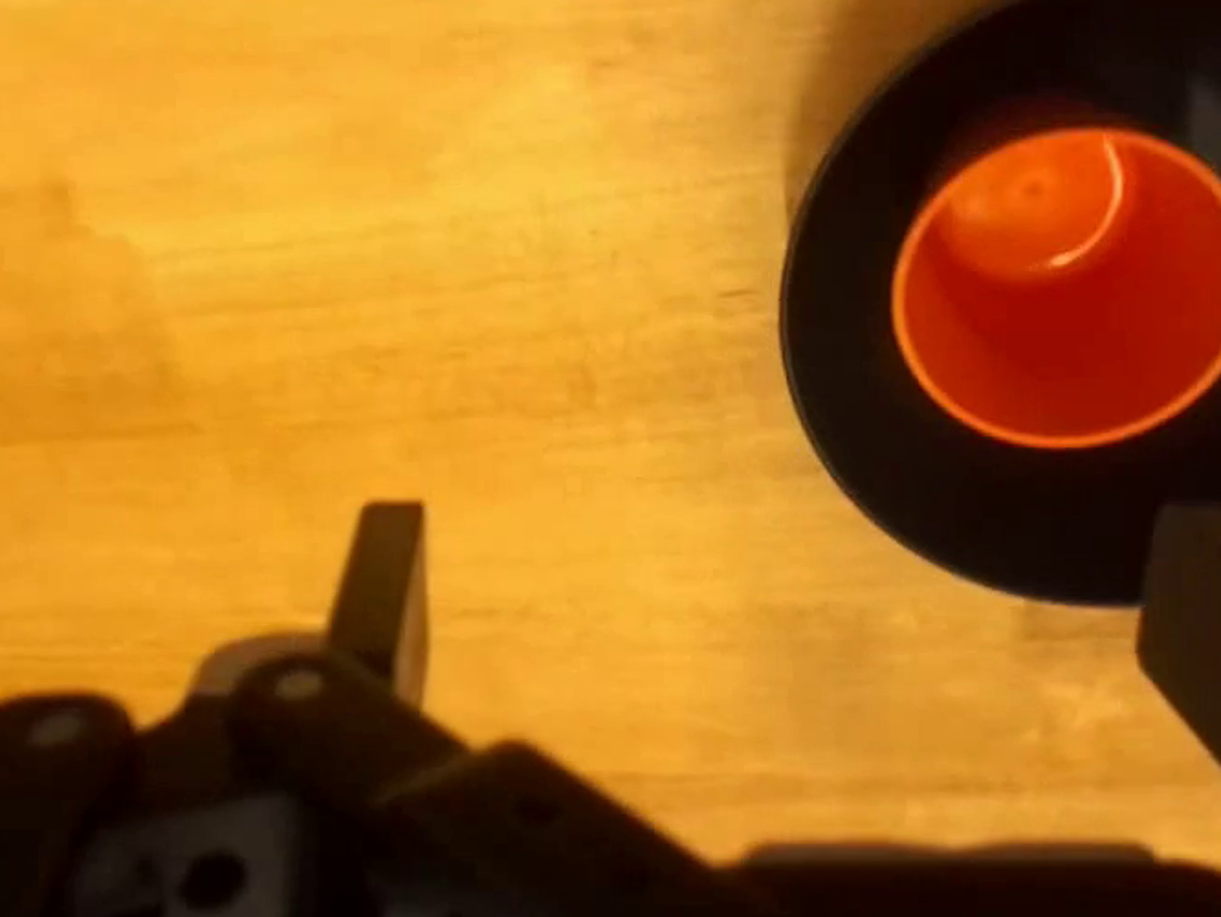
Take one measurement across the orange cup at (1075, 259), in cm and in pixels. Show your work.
Real size ≈ 9.3 cm
Opposite edges: (1075, 127), (1075, 448)
Size in the image = 448 - 127 = 321 px
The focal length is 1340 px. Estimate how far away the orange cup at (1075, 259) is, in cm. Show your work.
Depth = focal length × real size / size in the image = 1340 × 9.3 / 321 = 38.8 cm
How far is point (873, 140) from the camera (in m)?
0.344
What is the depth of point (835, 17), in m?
0.381
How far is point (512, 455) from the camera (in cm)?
46.8
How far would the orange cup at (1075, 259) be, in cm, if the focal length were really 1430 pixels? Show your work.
Depth = focal length × real size / size in the image = 1430 × 9.3 / 321 = 41.4 cm
